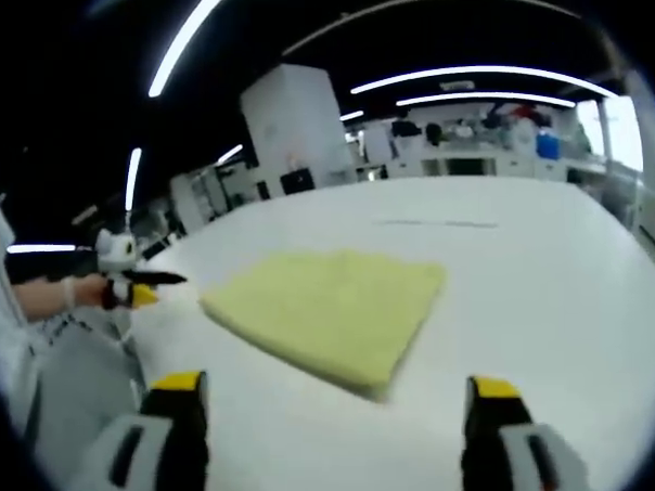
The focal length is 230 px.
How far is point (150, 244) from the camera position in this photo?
4.109 m

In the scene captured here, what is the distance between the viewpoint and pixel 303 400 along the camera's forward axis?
17.2 centimetres

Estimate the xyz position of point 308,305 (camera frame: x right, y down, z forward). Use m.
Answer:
(-0.026, 0.082, 0.304)

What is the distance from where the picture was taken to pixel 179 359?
0.261 metres

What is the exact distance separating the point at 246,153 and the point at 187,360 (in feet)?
12.100

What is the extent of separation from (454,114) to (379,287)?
655.2 centimetres

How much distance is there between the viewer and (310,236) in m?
0.591

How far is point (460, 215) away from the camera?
0.468 m

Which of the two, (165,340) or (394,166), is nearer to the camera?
(165,340)

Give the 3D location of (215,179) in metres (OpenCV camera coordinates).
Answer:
(-2.886, -1.779, 5.227)

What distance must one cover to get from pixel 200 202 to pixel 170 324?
567.7 cm

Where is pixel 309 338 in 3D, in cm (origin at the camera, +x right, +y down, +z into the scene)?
(-2.1, 10.5, 24.2)

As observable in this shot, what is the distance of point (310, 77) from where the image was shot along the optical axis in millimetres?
2707

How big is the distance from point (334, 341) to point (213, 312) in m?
0.246

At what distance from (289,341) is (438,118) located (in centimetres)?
661.8

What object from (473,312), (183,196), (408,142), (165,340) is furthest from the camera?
(183,196)

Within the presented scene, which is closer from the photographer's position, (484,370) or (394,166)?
(484,370)

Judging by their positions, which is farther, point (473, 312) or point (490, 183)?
point (490, 183)

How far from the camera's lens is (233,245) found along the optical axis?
767 millimetres

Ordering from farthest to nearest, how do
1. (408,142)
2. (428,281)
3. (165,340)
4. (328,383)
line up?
(408,142)
(165,340)
(428,281)
(328,383)

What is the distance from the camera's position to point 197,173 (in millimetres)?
4942

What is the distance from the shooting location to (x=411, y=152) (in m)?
2.225

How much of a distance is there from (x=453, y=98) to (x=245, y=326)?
683.6 centimetres
